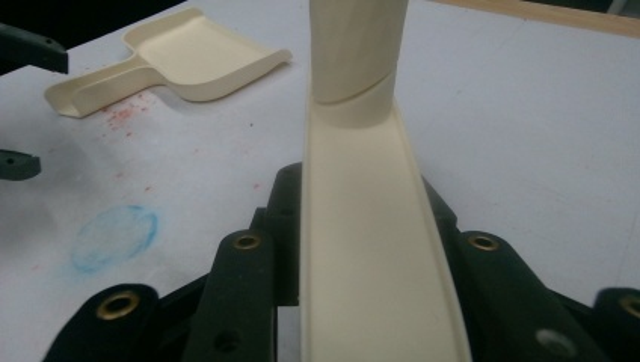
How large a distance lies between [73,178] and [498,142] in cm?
28.8

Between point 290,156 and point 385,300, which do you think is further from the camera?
point 290,156

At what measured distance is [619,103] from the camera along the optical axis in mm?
227

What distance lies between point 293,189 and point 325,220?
0.062 ft

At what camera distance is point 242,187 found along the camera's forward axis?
0.205 meters

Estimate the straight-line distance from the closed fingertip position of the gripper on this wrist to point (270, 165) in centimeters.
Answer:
11.3

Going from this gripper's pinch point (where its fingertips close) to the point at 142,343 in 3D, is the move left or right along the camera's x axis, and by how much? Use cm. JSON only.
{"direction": "left", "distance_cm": 3.8}

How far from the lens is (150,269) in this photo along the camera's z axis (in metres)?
0.172

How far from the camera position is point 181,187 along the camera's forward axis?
209mm

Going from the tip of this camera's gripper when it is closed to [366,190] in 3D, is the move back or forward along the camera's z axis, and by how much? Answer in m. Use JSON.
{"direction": "back", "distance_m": 0.028}

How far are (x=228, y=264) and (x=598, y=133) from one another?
24.9cm

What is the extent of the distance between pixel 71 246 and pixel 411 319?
20.3 cm

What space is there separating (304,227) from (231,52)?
0.298 metres

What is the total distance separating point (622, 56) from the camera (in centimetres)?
26.5

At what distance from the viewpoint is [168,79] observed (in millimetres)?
267

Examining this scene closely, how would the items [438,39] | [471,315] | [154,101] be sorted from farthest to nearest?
[438,39] → [154,101] → [471,315]

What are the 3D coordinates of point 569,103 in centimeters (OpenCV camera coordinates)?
(17.9, -5.5, 23.3)

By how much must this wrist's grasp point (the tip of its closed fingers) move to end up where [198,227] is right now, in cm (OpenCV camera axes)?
(-7.8, 2.0, 7.5)

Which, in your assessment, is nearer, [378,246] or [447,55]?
[378,246]

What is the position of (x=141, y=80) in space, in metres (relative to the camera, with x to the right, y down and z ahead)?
(-0.158, -0.089, 0.289)

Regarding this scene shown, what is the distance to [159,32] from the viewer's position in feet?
1.187

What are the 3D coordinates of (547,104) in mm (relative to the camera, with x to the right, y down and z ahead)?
(163, -54, 233)

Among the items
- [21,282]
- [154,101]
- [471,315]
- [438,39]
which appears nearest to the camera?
[471,315]

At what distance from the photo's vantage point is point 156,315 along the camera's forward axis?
0.060 metres

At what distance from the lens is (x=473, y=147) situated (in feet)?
0.692

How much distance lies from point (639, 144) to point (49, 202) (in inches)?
14.73

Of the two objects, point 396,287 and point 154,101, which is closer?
point 396,287
